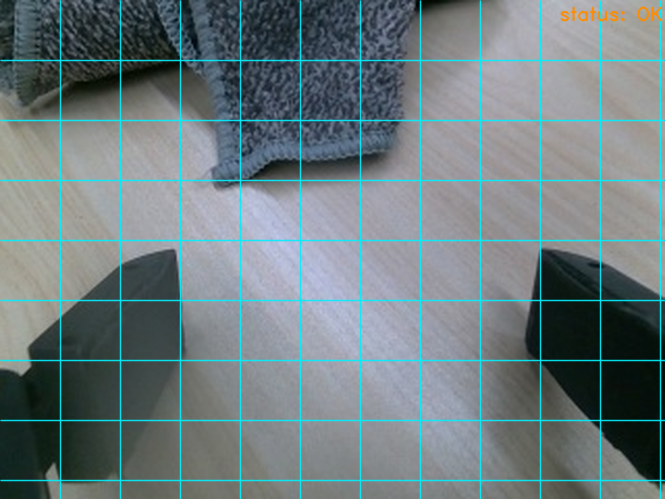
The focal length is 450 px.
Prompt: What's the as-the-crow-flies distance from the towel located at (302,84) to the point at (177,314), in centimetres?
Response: The segment joining the towel located at (302,84) and the point at (177,314) has a length of 7 centimeters.

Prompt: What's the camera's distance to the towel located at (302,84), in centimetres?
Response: The range from the camera to the towel located at (302,84) is 12 centimeters.

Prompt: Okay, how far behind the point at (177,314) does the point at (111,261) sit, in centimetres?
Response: The depth of the point at (111,261) exceeds that of the point at (177,314) by 2 centimeters.

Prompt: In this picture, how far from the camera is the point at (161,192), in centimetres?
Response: Seen from the camera, the point at (161,192) lies at a depth of 12 centimeters.

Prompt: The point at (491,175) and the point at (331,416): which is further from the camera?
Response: From the camera's viewpoint, the farther of the point at (491,175) and the point at (331,416) is the point at (491,175).

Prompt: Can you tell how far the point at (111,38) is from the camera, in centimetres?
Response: The scene depth at the point at (111,38) is 12 centimeters.

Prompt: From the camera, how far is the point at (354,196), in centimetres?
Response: The camera sees the point at (354,196) at a depth of 12 centimeters.

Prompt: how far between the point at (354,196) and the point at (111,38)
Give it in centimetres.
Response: The actual distance between the point at (354,196) and the point at (111,38) is close to 8 centimeters.

